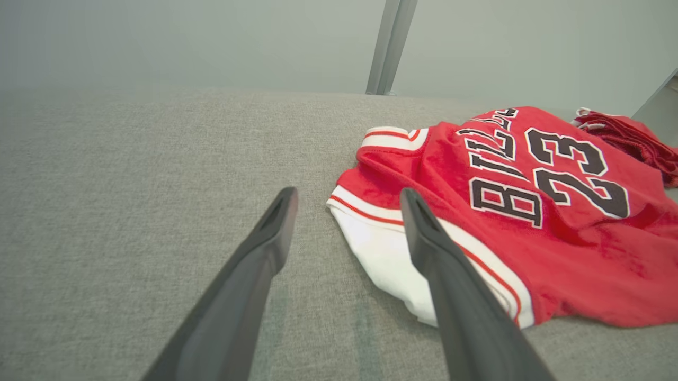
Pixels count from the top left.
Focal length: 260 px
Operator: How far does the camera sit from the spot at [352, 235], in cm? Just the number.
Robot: 17.3
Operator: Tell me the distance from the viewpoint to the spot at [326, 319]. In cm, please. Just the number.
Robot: 14.2
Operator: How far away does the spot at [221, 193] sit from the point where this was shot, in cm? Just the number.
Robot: 19.1
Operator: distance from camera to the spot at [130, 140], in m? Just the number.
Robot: 0.220
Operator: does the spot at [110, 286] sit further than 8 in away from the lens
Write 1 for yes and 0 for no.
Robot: 0
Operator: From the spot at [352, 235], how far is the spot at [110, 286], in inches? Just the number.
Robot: 5.5
